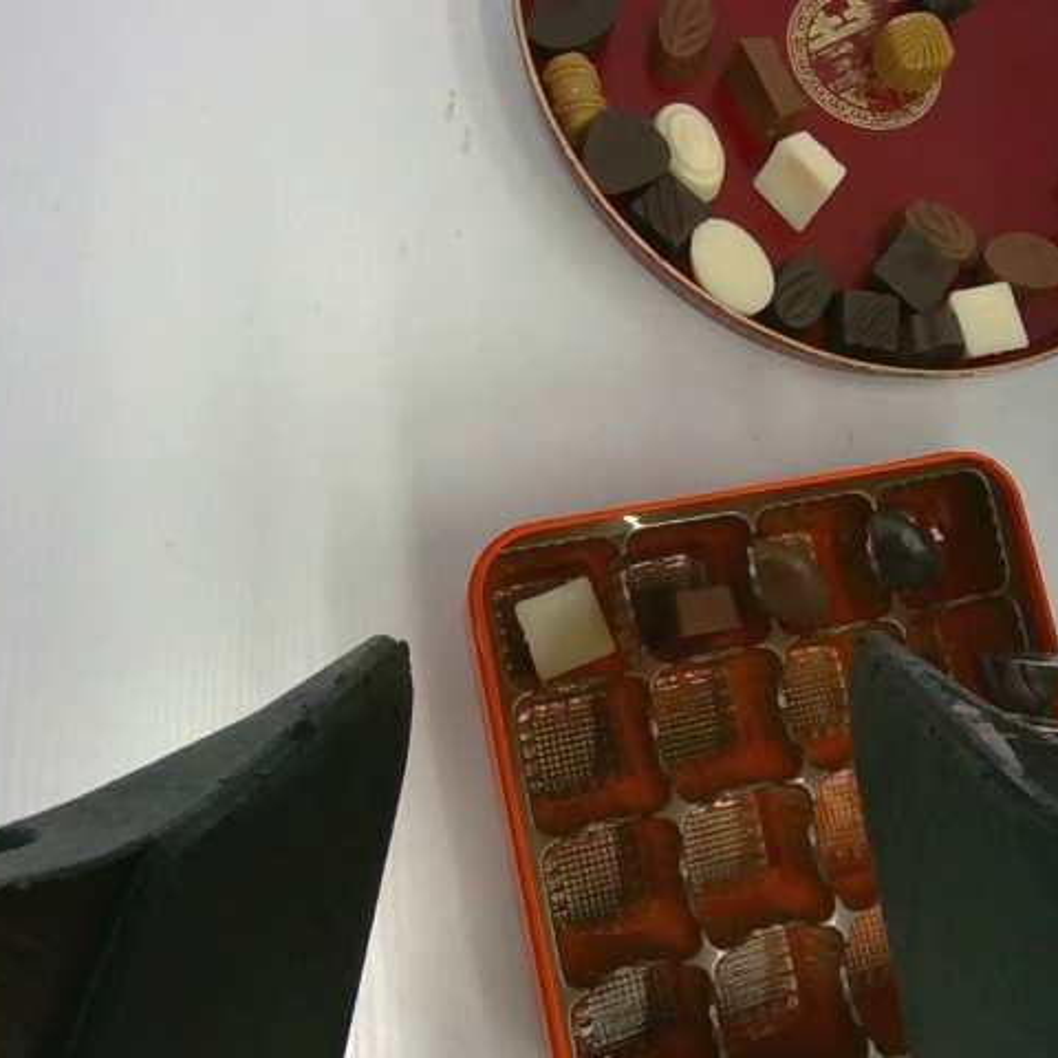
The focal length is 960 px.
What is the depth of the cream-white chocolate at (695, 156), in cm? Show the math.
Actual size: about 3.9 cm
Opposite edges: (677, 104), (711, 201)
Apparent size = sqrt((711 - 677)^2 + (201 - 104)^2) = 103 px
Distance from the camera = focal length * actual size / apparent size = 960 * 3.9 / 103 = 36.3 cm
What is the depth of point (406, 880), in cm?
30.9
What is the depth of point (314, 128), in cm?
34.8
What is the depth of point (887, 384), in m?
0.378
